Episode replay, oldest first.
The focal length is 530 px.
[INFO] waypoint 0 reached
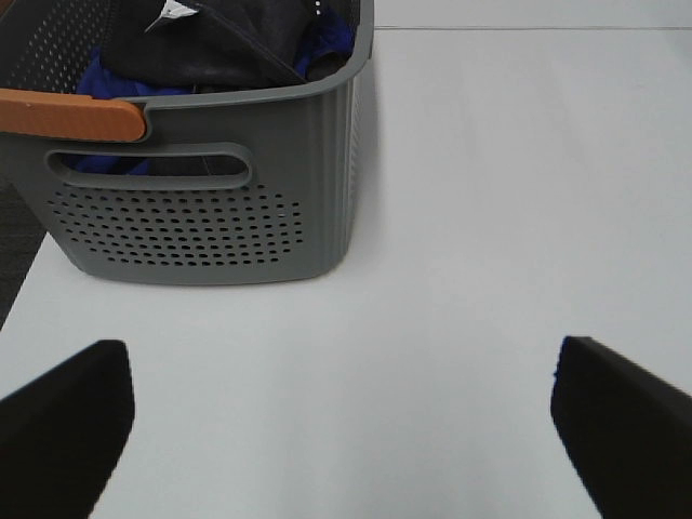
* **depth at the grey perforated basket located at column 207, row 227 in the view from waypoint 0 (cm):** 36.9
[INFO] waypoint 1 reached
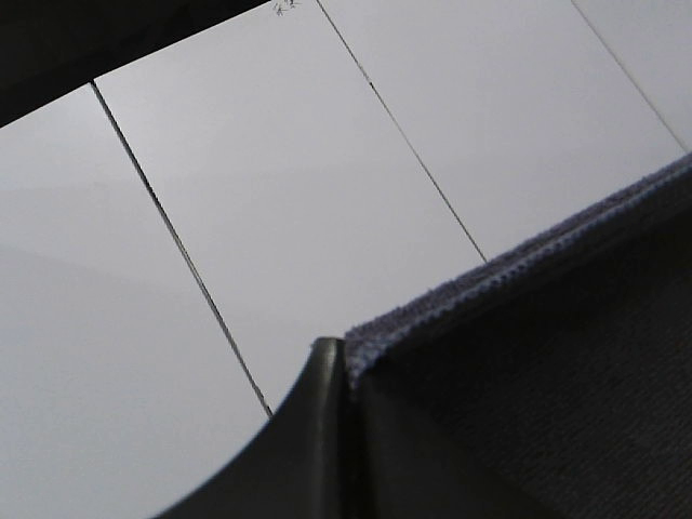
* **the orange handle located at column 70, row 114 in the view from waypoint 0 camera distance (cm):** 28.2
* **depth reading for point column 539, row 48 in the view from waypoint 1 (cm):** 94.0
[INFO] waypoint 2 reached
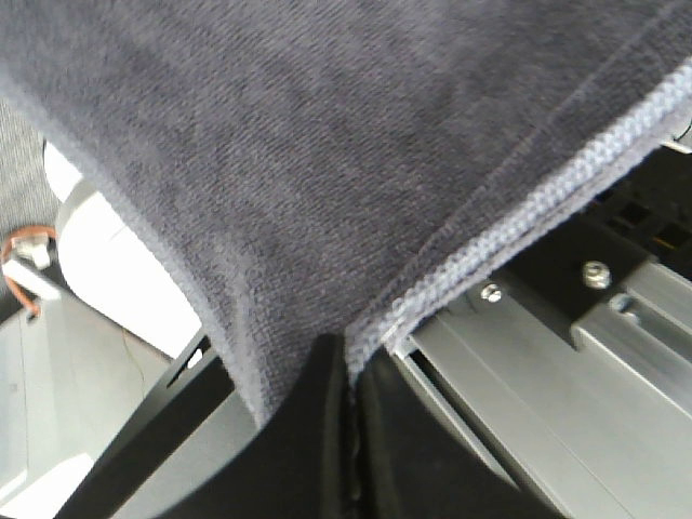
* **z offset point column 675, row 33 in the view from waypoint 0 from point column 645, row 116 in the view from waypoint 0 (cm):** 11.0
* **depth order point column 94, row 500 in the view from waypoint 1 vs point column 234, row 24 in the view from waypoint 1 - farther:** point column 234, row 24 in the view from waypoint 1
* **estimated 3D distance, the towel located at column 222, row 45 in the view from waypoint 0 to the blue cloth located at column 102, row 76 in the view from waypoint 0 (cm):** 11.6
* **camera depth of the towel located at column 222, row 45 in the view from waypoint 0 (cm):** 43.2
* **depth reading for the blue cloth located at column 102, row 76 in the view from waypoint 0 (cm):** 46.6
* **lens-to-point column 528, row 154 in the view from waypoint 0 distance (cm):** 54.0
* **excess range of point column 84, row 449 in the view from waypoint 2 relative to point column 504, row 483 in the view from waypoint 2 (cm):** 68.7
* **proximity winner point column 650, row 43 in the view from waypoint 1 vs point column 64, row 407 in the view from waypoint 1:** point column 64, row 407 in the view from waypoint 1
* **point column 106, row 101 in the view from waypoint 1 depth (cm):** 87.9
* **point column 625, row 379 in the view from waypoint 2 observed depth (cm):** 21.8
